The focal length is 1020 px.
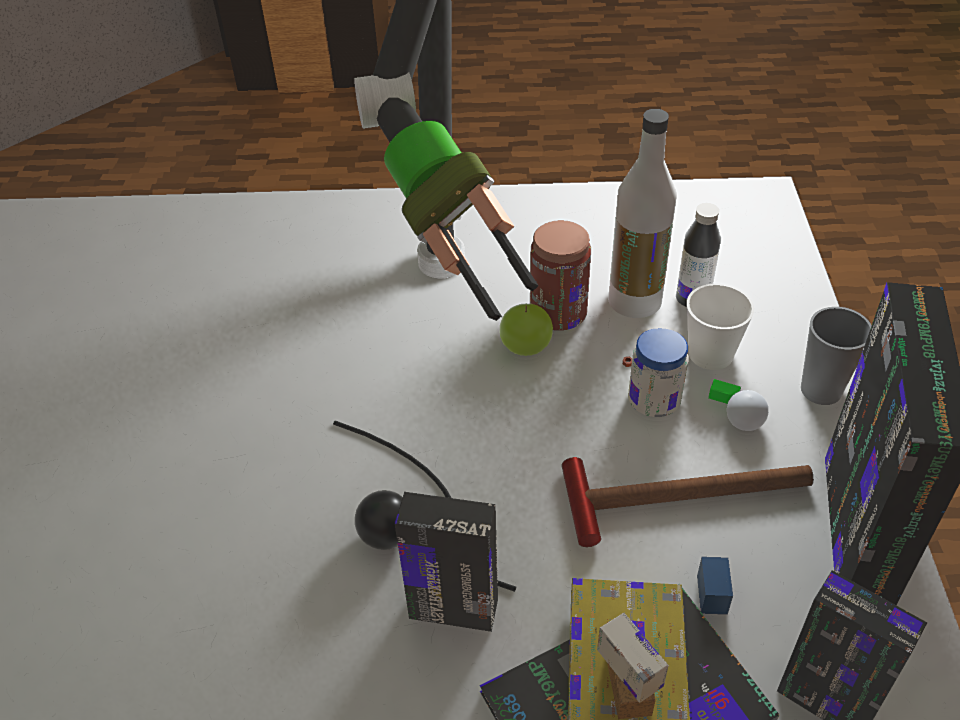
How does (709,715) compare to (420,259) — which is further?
(420,259)

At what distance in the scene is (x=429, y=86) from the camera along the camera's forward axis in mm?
1213

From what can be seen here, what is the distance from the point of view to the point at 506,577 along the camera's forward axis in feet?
3.719

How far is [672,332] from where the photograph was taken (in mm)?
1250

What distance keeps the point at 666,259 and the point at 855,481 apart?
41.6cm

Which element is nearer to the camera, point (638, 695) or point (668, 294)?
point (638, 695)

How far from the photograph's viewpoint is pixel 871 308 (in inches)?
96.08

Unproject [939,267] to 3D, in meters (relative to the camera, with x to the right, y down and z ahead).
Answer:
(1.145, -0.230, 2.535)

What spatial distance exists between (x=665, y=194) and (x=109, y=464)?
0.769 metres

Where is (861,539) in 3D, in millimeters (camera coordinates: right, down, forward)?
(384, 181, 1024)

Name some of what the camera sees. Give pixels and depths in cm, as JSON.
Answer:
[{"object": "cup", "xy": [830, 360], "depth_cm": 122.8}, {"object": "jar", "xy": [561, 272], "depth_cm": 131.6}]

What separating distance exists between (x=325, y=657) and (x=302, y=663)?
2.4 centimetres

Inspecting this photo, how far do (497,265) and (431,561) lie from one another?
601 millimetres

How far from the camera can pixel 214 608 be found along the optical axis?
3.662ft

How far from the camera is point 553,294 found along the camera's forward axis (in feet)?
4.416

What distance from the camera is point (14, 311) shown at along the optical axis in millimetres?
1457

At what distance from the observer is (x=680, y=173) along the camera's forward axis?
283.3 cm

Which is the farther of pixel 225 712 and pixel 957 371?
pixel 225 712
